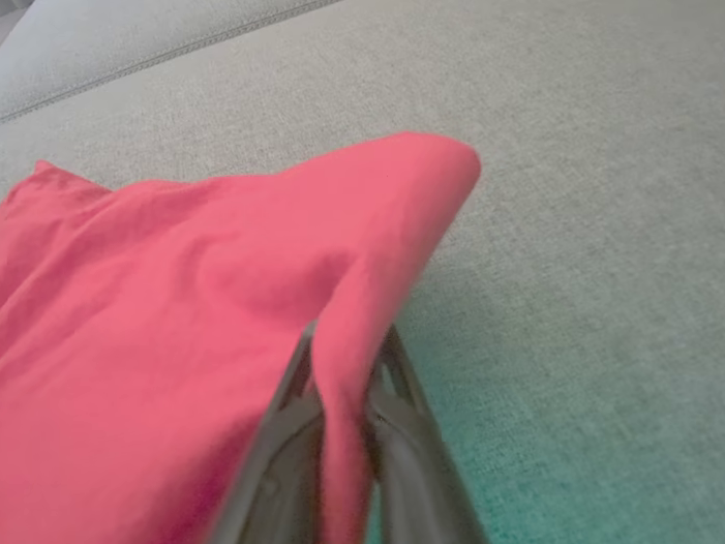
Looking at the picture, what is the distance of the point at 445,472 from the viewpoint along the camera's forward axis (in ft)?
0.214

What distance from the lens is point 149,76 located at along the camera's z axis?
361mm

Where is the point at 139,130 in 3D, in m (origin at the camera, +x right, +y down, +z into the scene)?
(-0.125, -0.079, 0.282)

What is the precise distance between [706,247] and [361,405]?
0.137 meters

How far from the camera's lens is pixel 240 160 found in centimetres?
23.7

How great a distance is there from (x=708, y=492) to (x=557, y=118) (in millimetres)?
155

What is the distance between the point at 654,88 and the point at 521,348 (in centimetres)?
15.0

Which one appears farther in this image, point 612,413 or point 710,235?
point 710,235

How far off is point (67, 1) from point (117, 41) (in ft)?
0.782

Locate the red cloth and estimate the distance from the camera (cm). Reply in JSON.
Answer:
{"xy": [178, 324], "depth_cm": 14.2}

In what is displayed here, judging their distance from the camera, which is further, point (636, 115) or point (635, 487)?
point (636, 115)

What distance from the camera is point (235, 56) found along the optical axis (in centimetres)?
35.0

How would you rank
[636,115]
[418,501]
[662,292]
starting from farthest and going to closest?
[636,115] → [662,292] → [418,501]

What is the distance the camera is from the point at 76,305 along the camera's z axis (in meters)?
0.161

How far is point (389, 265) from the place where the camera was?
100mm

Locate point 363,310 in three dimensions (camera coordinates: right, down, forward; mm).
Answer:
(0, 7, 90)

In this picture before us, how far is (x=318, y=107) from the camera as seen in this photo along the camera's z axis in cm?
26.0

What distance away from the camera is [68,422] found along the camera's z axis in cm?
12.8
